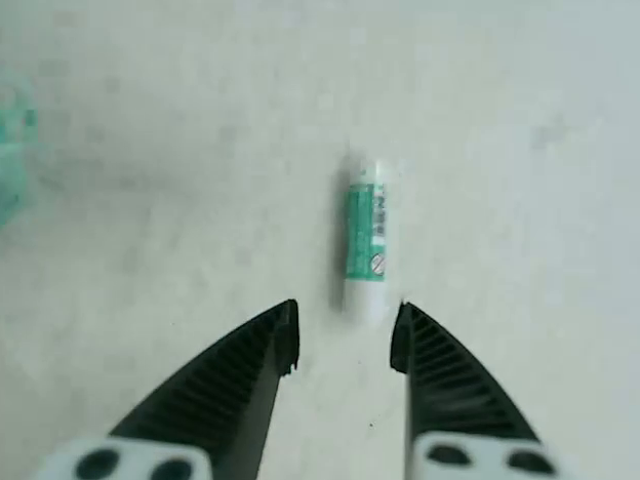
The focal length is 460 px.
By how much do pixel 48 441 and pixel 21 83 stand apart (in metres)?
0.168

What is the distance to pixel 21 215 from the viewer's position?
217 mm

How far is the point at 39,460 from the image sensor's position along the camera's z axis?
207 mm

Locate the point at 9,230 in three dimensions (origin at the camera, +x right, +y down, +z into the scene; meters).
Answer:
(-0.143, -0.004, 0.216)

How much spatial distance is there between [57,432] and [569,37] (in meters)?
0.362

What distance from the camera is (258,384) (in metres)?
0.101

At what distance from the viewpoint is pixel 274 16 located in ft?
0.843

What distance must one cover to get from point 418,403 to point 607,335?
0.763 ft

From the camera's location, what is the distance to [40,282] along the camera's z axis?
0.216 meters

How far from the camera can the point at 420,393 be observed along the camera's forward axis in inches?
3.69

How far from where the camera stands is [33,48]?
229 mm

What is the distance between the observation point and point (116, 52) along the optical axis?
237mm

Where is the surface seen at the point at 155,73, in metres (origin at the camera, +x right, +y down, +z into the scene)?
(-0.084, -0.085, 0.239)

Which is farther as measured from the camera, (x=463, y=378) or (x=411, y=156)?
(x=411, y=156)

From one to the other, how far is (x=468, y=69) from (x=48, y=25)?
0.748 ft

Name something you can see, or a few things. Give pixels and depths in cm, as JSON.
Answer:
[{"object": "green-white tube", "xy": [365, 236], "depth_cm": 23.1}]

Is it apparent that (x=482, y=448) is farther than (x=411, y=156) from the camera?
No

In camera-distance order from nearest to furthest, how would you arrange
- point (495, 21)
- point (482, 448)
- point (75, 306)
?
point (482, 448), point (75, 306), point (495, 21)
